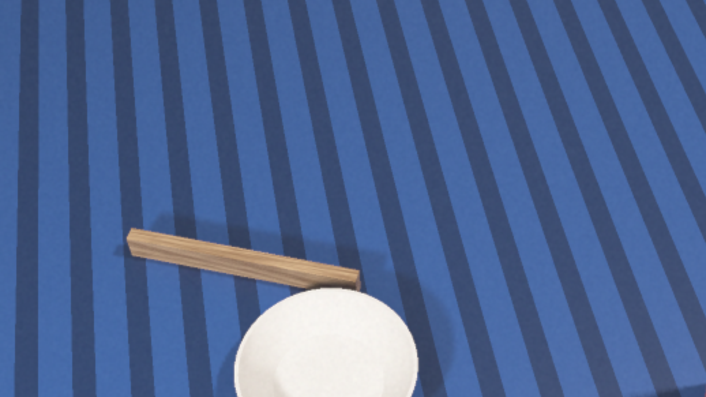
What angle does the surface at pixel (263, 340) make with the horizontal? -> 48°
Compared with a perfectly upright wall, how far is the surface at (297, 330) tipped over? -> 45°
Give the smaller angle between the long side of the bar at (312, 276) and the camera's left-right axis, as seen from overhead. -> 15°
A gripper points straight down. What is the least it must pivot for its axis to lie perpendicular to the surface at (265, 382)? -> 45°
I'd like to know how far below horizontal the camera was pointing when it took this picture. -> 52°
